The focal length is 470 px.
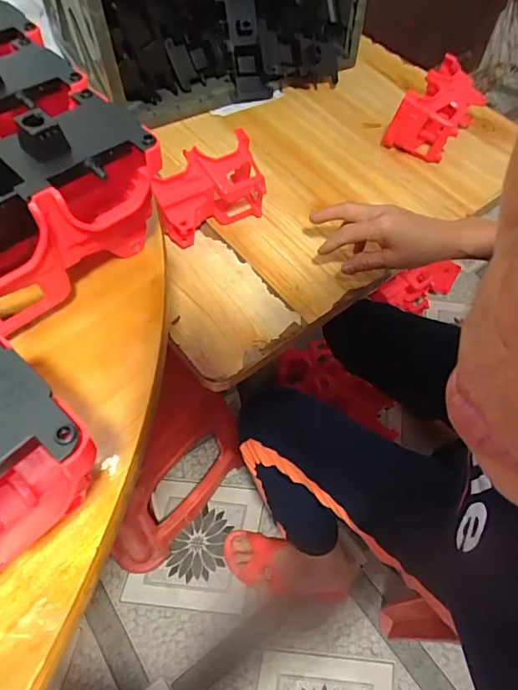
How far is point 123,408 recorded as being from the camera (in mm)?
277

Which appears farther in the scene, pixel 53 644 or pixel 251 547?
pixel 251 547

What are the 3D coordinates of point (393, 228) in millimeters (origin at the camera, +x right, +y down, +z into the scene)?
(137, -119, 480)

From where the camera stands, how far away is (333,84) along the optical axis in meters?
0.799

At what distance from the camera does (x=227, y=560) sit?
87.1cm

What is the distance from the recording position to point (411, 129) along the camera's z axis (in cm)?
68.5

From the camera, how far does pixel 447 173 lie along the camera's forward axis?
0.690 m

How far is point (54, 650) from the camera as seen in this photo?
0.211 meters

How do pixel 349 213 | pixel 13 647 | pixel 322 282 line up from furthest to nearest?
1. pixel 322 282
2. pixel 349 213
3. pixel 13 647

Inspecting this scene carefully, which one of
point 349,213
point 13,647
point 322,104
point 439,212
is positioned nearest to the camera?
point 13,647

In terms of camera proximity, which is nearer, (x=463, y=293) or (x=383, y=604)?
(x=383, y=604)

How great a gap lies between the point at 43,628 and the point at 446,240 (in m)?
0.457

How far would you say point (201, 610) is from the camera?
2.783 ft

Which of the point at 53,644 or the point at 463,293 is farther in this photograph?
the point at 463,293

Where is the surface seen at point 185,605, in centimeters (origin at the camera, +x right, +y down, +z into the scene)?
(-13.3, 47.0, 85.1)

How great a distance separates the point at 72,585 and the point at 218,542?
0.735 metres

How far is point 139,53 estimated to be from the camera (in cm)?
67.3

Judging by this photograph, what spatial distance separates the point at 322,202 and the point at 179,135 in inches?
10.02

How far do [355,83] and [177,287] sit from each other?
0.544 m

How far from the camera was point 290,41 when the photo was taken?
726 mm

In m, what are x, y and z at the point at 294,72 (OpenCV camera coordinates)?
(0.056, -0.429, 0.742)

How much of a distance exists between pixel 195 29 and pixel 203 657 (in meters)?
1.030

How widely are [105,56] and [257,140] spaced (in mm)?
232
